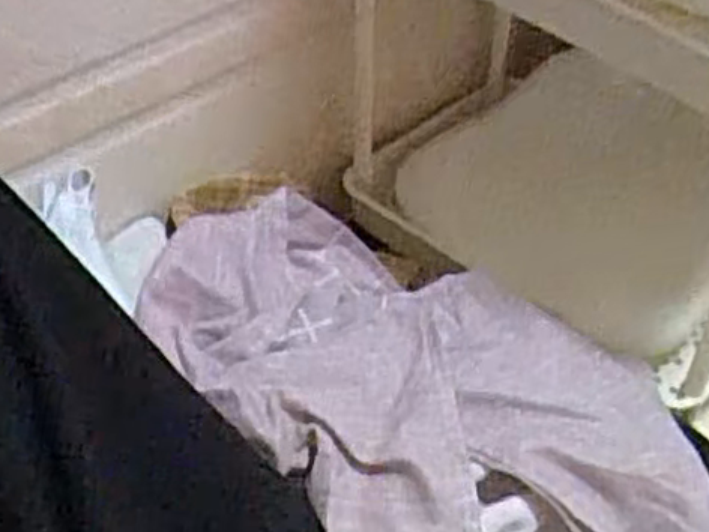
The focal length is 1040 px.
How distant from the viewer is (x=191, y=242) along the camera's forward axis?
0.68 metres

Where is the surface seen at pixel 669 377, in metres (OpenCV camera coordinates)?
(0.242, 0.086, 0.794)

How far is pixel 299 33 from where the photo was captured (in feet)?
2.71

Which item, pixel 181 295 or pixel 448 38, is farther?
pixel 448 38

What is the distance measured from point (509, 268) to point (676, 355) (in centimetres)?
19.6

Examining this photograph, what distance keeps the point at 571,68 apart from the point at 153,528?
1.845ft

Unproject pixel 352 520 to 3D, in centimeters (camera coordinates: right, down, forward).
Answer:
(-0.1, 15.0, 61.0)

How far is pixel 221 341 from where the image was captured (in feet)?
2.19

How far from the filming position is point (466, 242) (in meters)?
0.96

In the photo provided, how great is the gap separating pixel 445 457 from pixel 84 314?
0.822ft

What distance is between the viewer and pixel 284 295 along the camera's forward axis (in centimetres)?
70.9

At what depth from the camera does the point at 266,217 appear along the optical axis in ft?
2.42

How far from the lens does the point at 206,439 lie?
53.8 centimetres

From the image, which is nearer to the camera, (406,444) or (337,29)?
(406,444)

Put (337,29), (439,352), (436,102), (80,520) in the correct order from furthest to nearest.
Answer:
(436,102) > (337,29) > (439,352) > (80,520)

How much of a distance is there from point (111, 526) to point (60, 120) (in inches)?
13.64

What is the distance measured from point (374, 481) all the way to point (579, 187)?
39.5 cm

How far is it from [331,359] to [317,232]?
0.12 metres

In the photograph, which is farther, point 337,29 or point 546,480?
point 337,29

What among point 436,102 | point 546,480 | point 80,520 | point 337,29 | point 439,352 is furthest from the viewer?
point 436,102

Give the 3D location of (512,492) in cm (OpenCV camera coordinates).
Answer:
(9.5, 13.5, 61.7)

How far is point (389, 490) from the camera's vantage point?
615 millimetres

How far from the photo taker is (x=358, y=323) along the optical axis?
0.71 meters
